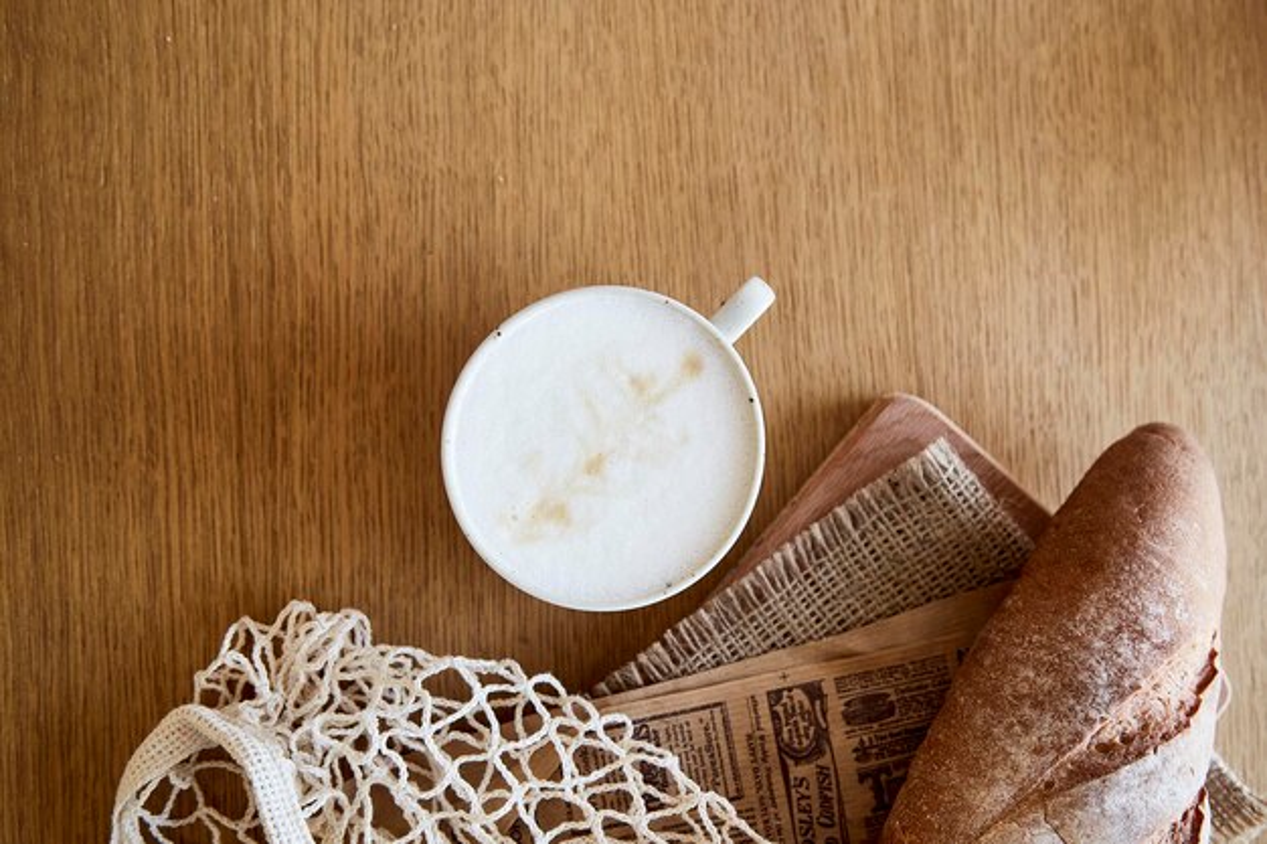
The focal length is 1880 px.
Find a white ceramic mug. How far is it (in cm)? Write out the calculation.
Position in the image: (608, 444)
Endpoints: (490, 565), (766, 286)
Apparent span = √((766 − 490)² + (565 − 286)²) = 392 px
Actual span ≈ 12.2 cm
Distance = focal length × actual span ÷ apparent span = 1880 × 12.2 ÷ 392 = 58.5 cm
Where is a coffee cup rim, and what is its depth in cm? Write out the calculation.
Position in the image: (452, 456)
Endpoints: (444, 415), (759, 488)
Apparent span = √((759 − 444)² + (488 − 415)²) = 323 px
Actual span ≈ 9.9 cm
Distance = focal length × actual span ÷ apparent span = 1880 × 9.9 ÷ 323 = 57.6 cm
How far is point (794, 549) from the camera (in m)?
0.63
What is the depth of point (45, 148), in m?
0.63
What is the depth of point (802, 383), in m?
0.65
